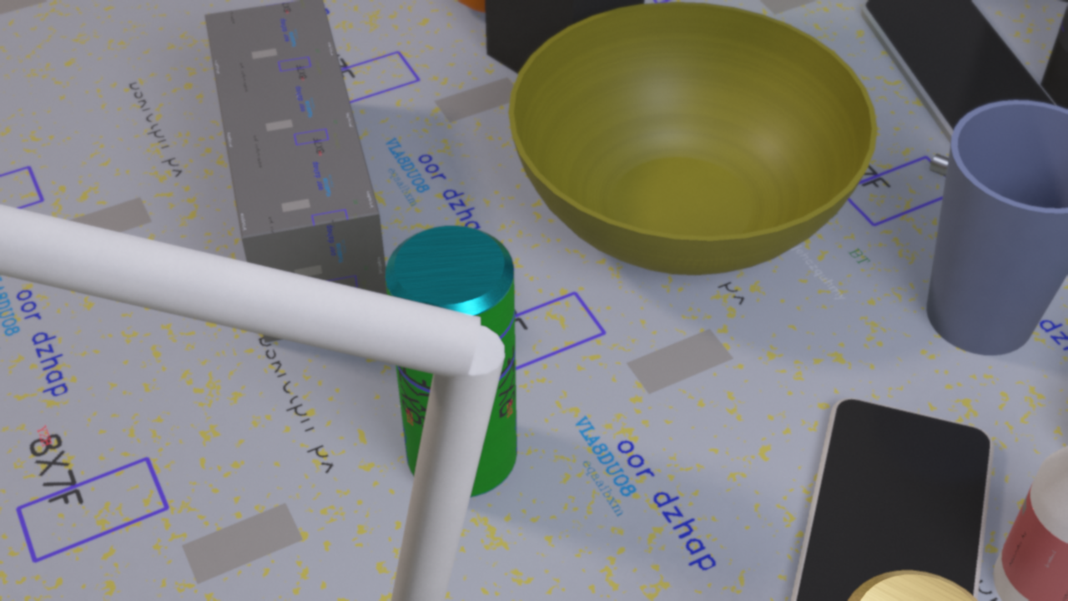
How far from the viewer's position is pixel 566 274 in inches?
29.33

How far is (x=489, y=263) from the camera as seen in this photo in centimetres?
56.5

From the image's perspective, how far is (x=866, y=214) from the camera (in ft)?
2.546

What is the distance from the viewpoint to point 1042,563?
0.575 metres

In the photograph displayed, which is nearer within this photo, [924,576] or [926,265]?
[924,576]

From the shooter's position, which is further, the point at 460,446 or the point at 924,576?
the point at 924,576

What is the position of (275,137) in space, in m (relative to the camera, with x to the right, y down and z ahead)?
(-0.131, -0.083, 0.703)

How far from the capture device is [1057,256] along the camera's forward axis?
64.2 cm

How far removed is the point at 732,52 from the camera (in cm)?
79.7

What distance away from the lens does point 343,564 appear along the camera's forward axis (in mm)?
624

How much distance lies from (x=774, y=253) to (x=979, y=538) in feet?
0.552

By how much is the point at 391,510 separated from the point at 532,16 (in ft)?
1.061

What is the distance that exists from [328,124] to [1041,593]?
0.405 m

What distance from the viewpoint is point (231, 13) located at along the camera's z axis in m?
0.773

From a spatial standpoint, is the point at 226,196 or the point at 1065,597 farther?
the point at 226,196

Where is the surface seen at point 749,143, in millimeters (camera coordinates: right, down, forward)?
(125, -91, 798)

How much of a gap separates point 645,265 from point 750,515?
0.138 m
